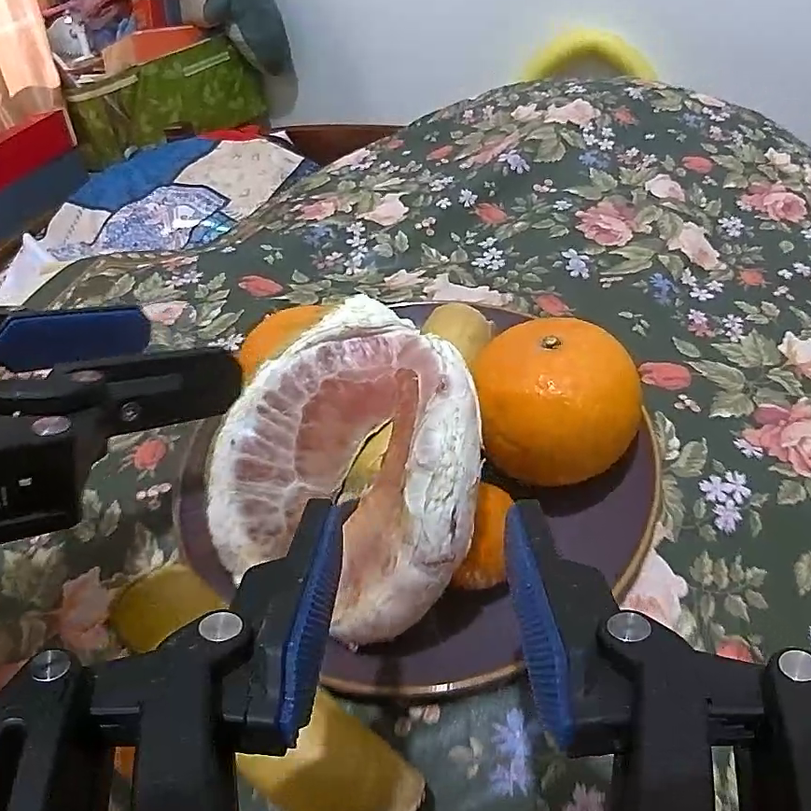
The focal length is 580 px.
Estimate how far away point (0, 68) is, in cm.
114.8
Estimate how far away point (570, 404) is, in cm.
19.1
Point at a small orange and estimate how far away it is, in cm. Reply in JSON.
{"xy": [556, 385], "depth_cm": 19.3}
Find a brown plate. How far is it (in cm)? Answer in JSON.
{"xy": [463, 647], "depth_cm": 17.3}
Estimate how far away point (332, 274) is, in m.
0.40
